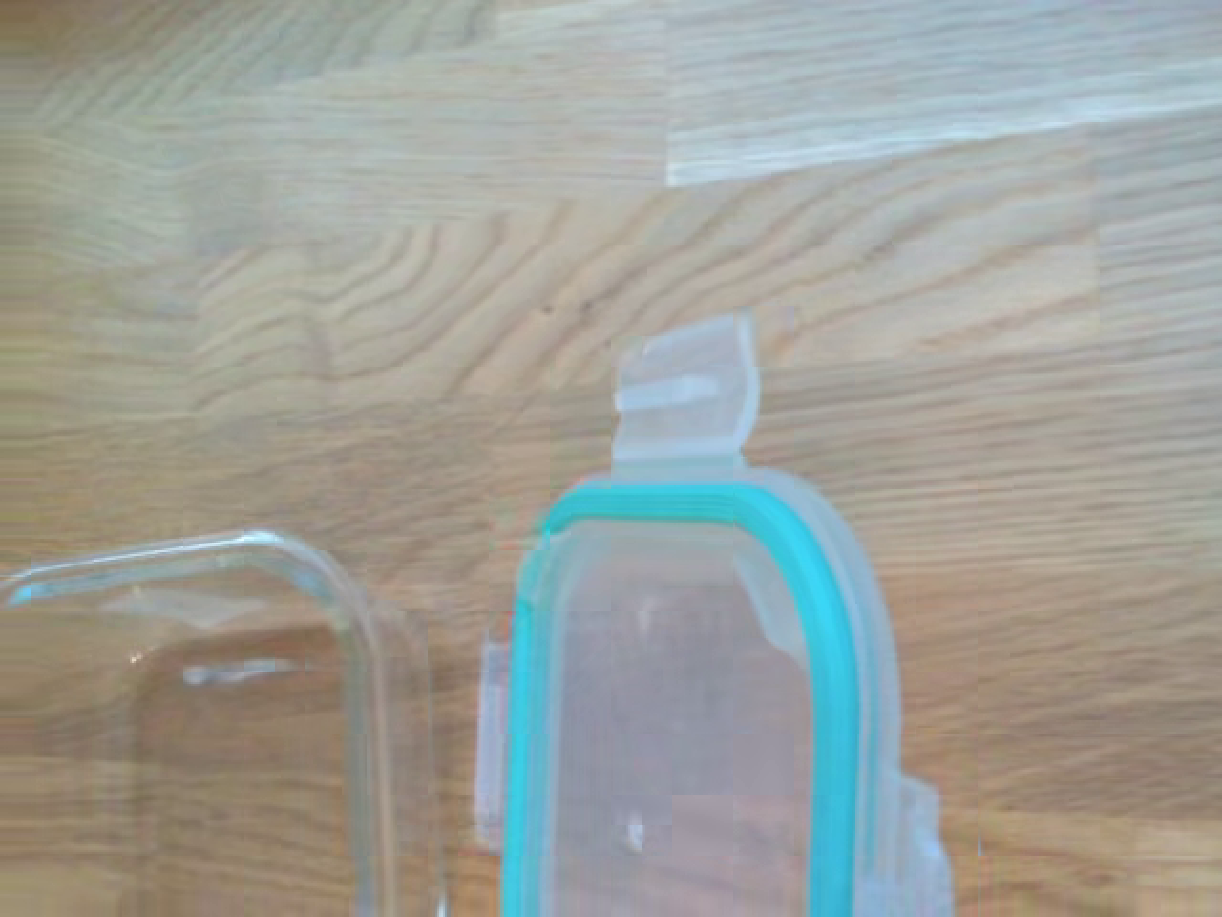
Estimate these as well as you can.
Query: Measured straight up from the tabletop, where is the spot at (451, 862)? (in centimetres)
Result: about 0.0 cm
